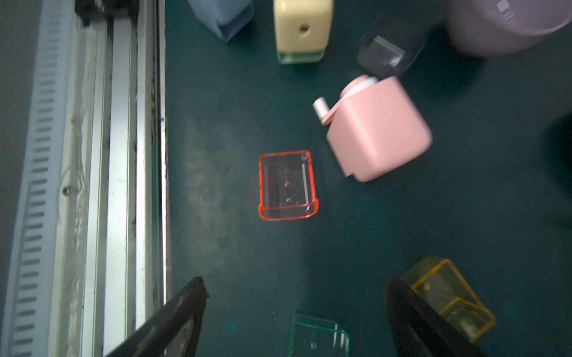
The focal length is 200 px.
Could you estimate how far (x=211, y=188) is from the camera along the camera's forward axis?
22.5cm

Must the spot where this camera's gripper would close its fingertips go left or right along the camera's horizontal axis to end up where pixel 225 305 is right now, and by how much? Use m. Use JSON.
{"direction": "left", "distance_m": 0.066}

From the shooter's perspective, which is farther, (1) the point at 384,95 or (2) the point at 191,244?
(2) the point at 191,244

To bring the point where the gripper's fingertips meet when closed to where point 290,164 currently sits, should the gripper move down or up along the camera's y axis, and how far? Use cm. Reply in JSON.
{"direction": "up", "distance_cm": 6.2}

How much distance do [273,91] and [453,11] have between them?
21.4cm

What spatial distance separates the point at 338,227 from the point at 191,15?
32.3cm

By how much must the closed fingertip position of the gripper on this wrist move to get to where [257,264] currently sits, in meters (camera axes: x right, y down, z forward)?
(-0.036, 0.038, 0.115)

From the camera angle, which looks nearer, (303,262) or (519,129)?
(303,262)

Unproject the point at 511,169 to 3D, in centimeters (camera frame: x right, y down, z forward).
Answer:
(26.6, -0.6, 24.2)

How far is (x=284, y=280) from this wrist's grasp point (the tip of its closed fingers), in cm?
12.4

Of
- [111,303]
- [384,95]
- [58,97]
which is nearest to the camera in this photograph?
[384,95]

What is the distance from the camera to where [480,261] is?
0.715 ft

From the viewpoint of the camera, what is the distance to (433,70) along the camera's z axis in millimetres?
267

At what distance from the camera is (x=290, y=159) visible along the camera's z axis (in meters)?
0.235

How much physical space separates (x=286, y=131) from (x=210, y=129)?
9.1cm

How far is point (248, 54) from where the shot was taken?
26.3 cm

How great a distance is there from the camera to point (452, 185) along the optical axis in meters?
0.235

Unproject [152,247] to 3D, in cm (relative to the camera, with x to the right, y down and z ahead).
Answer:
(-14.6, 7.2, 21.1)

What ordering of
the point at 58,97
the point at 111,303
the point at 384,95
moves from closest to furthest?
the point at 384,95 → the point at 111,303 → the point at 58,97

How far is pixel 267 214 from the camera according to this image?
0.725 ft

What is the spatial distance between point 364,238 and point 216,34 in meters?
0.289

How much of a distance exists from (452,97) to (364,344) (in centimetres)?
29.1

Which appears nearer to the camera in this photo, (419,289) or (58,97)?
(419,289)

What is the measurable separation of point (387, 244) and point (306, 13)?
230 mm

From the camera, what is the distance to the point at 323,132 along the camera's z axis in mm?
243

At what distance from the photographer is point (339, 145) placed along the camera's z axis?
0.205 m

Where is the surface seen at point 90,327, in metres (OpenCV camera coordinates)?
(-0.192, 0.137, 0.192)
